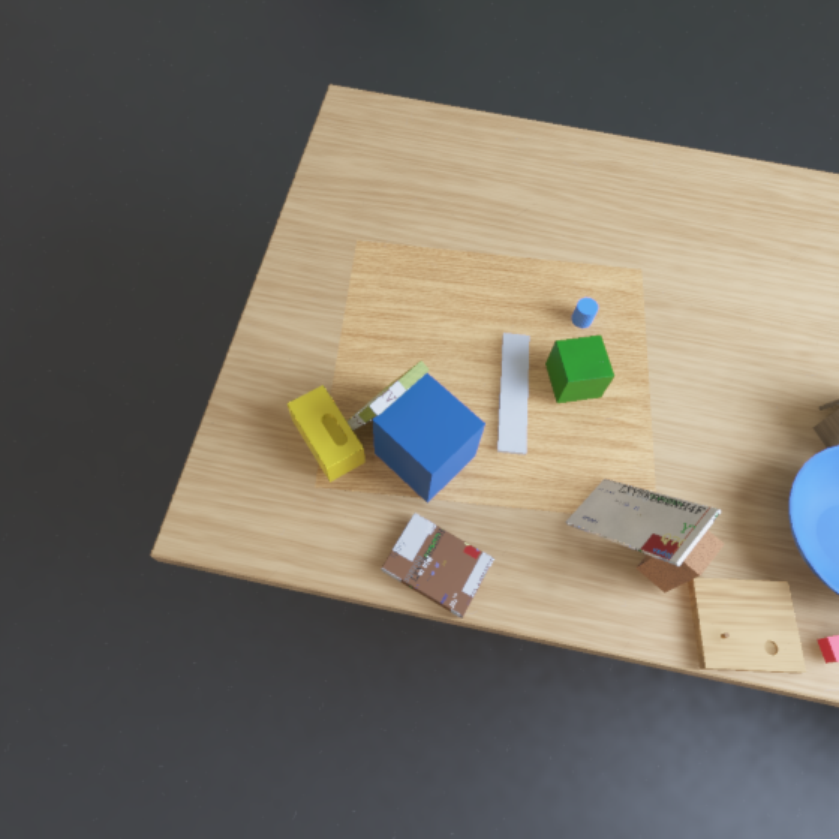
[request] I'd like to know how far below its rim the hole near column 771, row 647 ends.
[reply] 0.5 centimetres
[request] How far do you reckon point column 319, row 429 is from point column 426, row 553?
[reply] 17.7 centimetres
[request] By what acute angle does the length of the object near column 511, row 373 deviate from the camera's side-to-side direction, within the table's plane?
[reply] 85 deg
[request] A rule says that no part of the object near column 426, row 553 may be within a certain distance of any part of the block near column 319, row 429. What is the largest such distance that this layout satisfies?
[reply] 8.4 centimetres
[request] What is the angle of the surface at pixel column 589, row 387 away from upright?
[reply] 0 deg
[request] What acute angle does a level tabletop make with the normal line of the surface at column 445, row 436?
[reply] 90 deg
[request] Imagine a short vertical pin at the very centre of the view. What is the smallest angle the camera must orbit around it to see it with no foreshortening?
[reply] 65 deg
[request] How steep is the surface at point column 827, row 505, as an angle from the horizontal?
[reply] 6 deg
